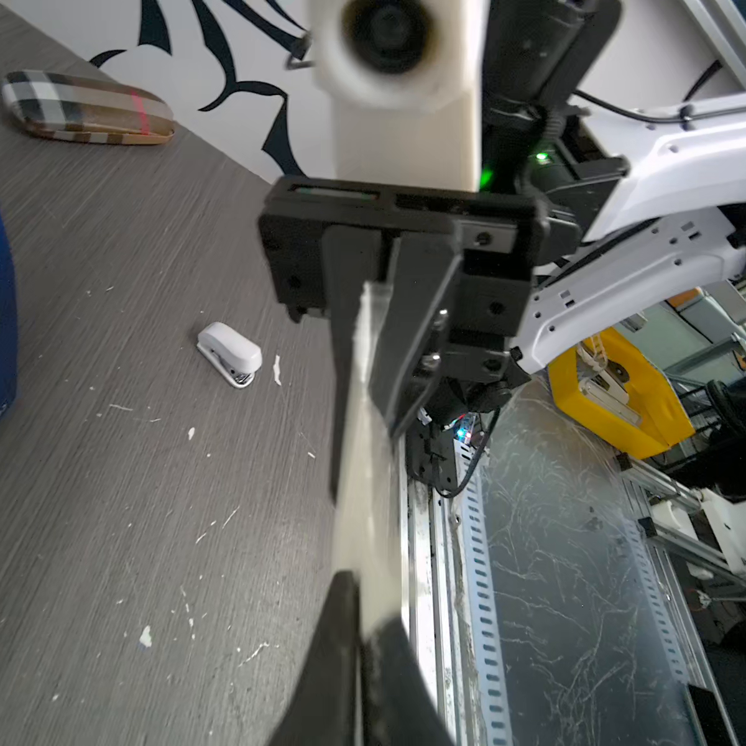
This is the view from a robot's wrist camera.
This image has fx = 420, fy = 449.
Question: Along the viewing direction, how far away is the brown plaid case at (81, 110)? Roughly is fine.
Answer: Relative to the camera, the brown plaid case at (81, 110) sits at a depth of 0.41m.

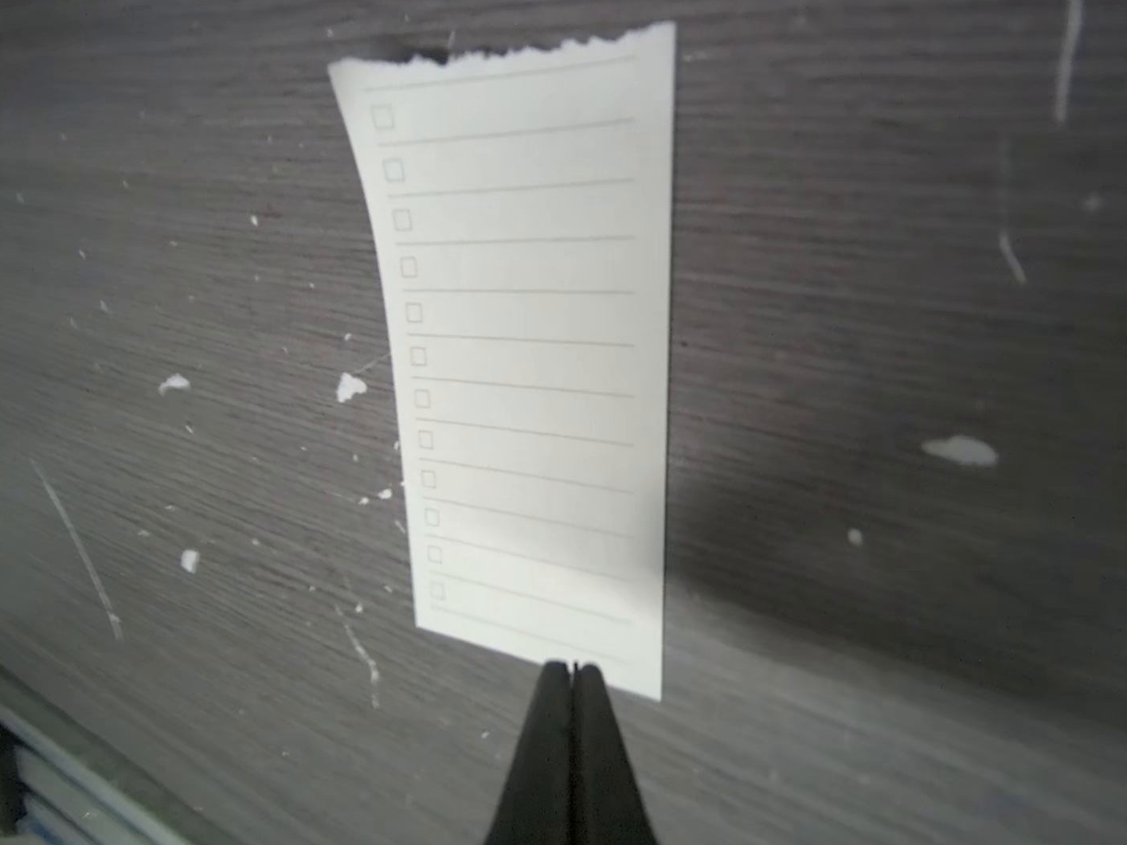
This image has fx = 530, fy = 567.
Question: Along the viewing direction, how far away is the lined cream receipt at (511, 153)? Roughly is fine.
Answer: Relative to the camera, the lined cream receipt at (511, 153) sits at a depth of 0.11m.

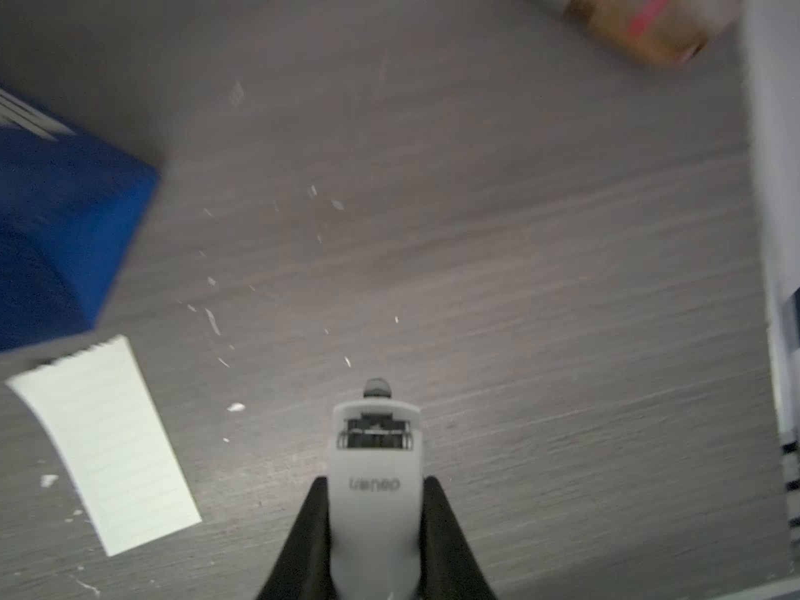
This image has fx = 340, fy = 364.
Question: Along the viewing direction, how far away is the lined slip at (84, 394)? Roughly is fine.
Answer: Relative to the camera, the lined slip at (84, 394) sits at a depth of 0.22m.

